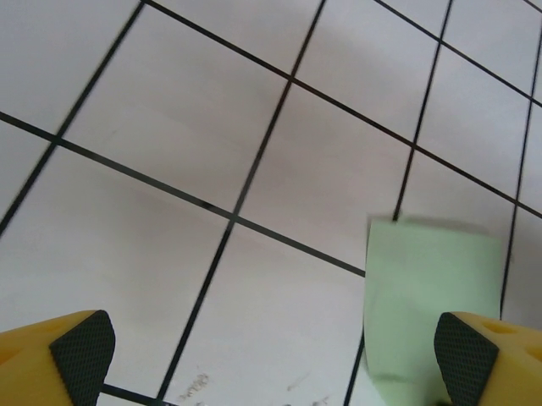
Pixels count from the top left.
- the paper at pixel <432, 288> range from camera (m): 0.220
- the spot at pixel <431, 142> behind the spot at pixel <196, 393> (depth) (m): 0.076
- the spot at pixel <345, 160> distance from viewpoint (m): 0.218
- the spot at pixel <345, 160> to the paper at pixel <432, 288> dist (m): 0.102
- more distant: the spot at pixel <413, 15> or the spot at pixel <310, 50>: spot at pixel <413, 15>
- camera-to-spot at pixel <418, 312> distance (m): 0.214
